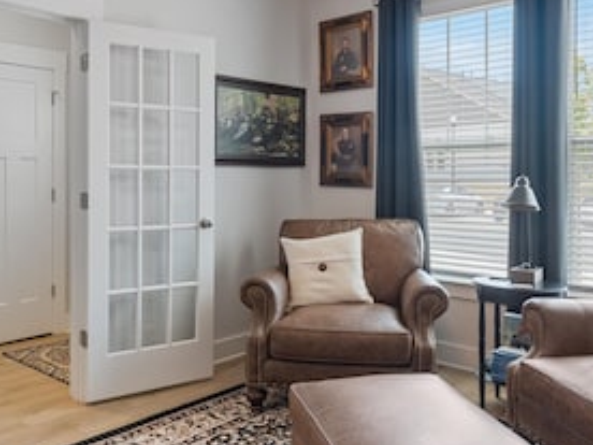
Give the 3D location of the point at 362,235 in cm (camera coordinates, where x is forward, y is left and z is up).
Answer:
(375, -39, -7)

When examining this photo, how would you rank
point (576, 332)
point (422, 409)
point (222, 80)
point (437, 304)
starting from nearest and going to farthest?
1. point (422, 409)
2. point (576, 332)
3. point (437, 304)
4. point (222, 80)

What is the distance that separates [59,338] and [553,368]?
11.7 feet

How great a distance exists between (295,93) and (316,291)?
5.21 ft

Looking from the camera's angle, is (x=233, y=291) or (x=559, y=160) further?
(x=233, y=291)

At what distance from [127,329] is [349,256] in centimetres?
131

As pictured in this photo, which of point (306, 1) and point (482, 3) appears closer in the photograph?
point (482, 3)

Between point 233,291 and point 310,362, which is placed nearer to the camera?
point 310,362

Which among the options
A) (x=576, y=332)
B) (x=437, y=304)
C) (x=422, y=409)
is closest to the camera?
(x=422, y=409)

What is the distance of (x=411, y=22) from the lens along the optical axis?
3889 mm

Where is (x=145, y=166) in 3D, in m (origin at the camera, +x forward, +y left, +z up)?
(3.44, 0.86, 0.32)

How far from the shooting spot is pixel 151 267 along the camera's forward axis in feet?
11.6

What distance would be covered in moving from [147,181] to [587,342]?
2329 millimetres

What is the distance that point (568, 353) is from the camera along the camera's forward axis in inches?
106

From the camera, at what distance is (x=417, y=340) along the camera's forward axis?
10.3ft

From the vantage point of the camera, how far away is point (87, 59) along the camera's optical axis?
3.19 meters

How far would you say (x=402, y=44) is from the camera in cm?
392

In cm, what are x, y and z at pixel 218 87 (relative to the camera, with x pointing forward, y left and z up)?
(392, 51, 88)

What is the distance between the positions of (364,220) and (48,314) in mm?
2587

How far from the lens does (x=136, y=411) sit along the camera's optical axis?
322cm

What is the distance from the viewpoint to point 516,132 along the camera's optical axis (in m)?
3.49

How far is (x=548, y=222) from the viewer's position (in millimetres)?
3382

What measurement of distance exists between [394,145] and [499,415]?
1719mm
